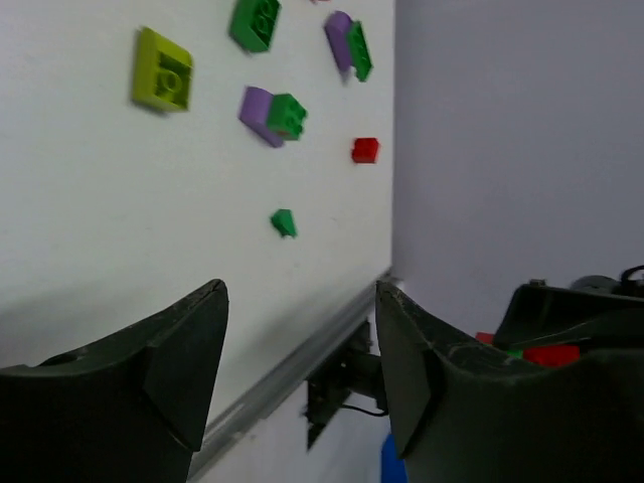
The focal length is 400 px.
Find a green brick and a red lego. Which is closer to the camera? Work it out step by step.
Green brick: pixel (254, 22), depth: about 32.7 cm
Red lego: pixel (365, 146), depth: about 55.7 cm
Depths: 32.7 < 55.7
Answer: green brick
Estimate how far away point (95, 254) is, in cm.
25.5
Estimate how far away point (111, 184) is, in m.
0.258
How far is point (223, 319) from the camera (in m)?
0.141
